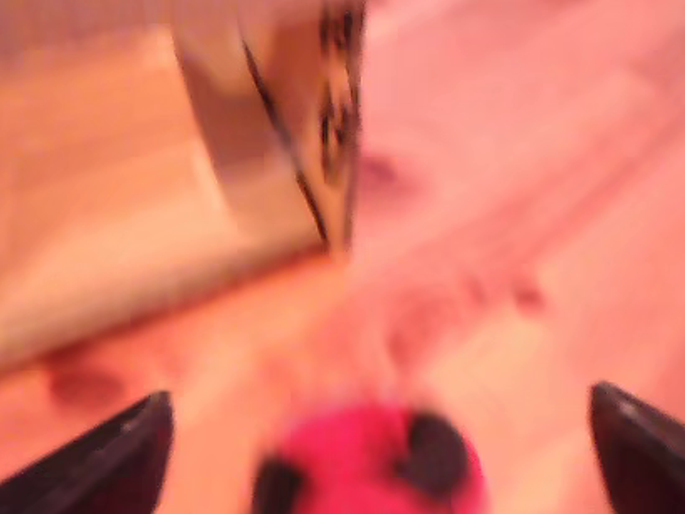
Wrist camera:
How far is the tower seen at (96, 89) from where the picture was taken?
12.5 in
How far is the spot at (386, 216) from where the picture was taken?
11.3 in
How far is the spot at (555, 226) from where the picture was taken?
11.4 in
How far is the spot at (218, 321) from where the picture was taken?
9.9 in
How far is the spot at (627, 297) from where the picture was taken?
10.5 in
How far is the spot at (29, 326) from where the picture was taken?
9.5 in
